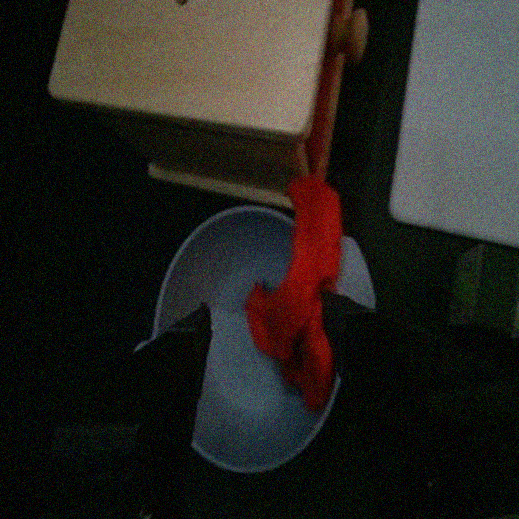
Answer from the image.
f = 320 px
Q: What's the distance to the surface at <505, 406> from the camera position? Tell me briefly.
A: The estimated depth of the surface at <505, 406> from the camera is 0.071 m.
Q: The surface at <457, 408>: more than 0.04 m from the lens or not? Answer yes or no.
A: yes
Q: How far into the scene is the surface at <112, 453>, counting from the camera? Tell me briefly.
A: In camera coordinates, the surface at <112, 453> has a depth of 0.069 m.
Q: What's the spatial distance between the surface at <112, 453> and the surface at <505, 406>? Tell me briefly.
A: From the surface at <112, 453> to the surface at <505, 406> it is 0.088 m.
